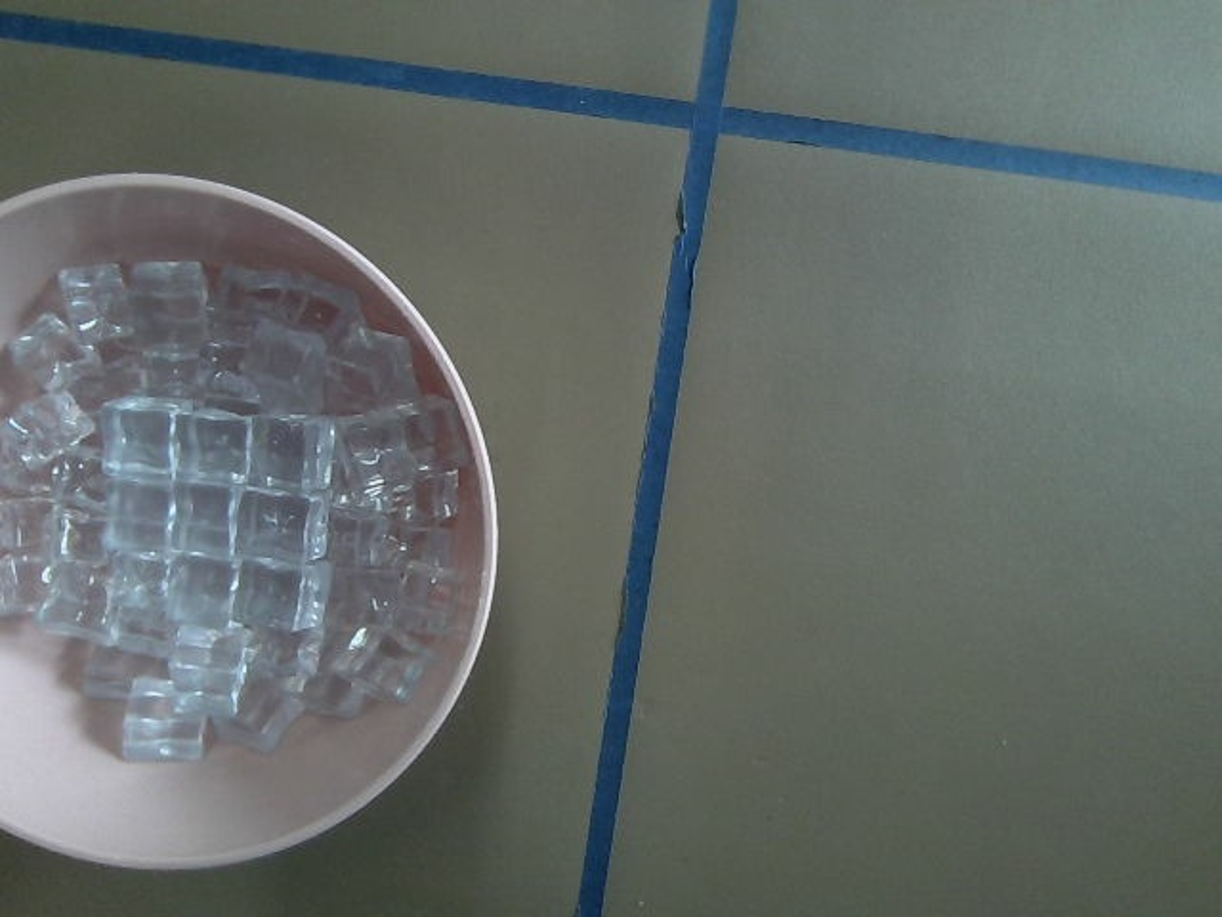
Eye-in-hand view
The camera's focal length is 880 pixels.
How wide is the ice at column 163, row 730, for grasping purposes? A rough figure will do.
0.03 m
